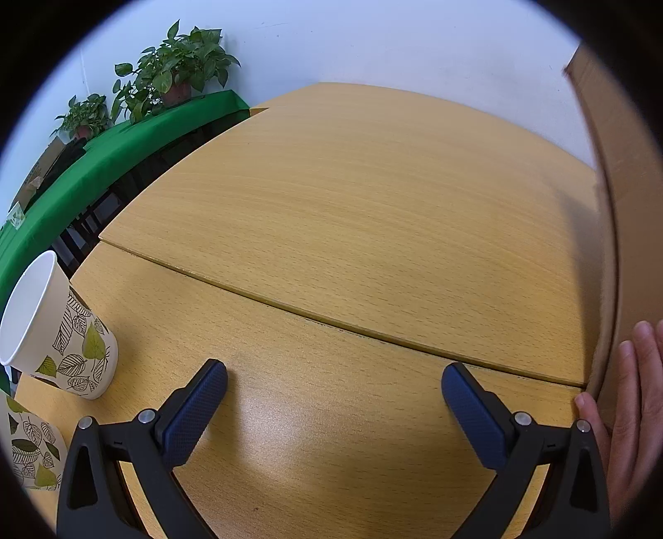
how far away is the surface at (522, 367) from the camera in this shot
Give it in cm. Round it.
10 centimetres
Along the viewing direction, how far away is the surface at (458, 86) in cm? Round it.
47 centimetres
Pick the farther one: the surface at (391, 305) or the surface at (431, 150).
the surface at (431, 150)
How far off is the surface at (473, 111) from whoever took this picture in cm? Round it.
47 centimetres
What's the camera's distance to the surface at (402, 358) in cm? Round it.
11 centimetres
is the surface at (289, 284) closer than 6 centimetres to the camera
no
